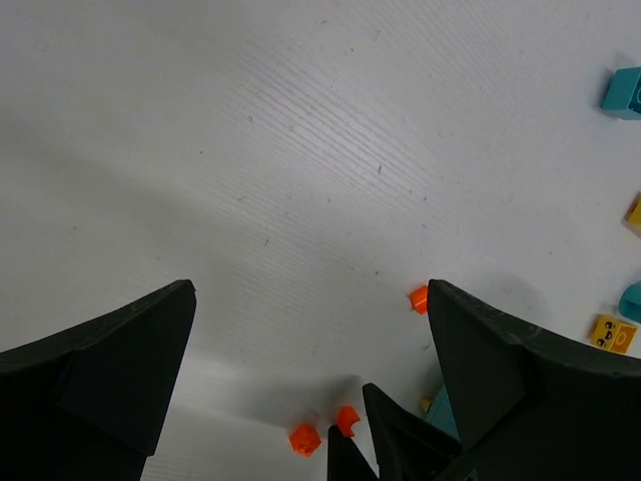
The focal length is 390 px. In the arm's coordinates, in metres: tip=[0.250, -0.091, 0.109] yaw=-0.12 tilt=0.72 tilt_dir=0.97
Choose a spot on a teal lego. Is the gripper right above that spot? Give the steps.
Teal lego: pixel (622, 102)
Spot straight below the gripper: (252, 233)
Gap right in the picture: about 0.286 m
Gap up in the picture: about 0.081 m
Picture right, in the arm's axes = (cos(yaw), sin(yaw)) = (cos(-0.12), sin(-0.12)) = (0.993, -0.120)
Picture up, in the arm's axes = (-sin(yaw), cos(yaw)) = (0.120, 0.993)
Move = gap right * picture right + gap up * picture up = 0.286 * (0.993, -0.120) + 0.081 * (0.120, 0.993) = (0.294, 0.046) m
Goal = tip + move = (0.250, -0.091) + (0.294, 0.046) = (0.544, -0.045) m
Distance to move = sqrt(0.294^2 + 0.046^2) = 0.298 m
Lined up (within 0.02 m)? 0.298 >= 0.02, so no
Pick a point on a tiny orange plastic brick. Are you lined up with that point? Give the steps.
Tiny orange plastic brick: pixel (305, 441)
Spot straight below the gripper: (252, 233)
Gap right in the picture: about 0.029 m
Gap up in the picture: about -0.160 m
Picture right, in the arm's axes = (cos(yaw), sin(yaw)) = (cos(-0.12), sin(-0.12)) = (0.993, -0.120)
Picture up, in the arm's axes = (-sin(yaw), cos(yaw)) = (0.120, 0.993)
Move = gap right * picture right + gap up * picture up = 0.029 * (0.993, -0.120) + (-0.160) * (0.120, 0.993) = (0.010, -0.162) m
Goal = tip + move = (0.250, -0.091) + (0.010, -0.162) = (0.260, -0.253) m
Distance to move = sqrt(0.010^2 + (-0.162)^2) = 0.162 m
Lined up (within 0.02 m)? 0.162 >= 0.02, so no
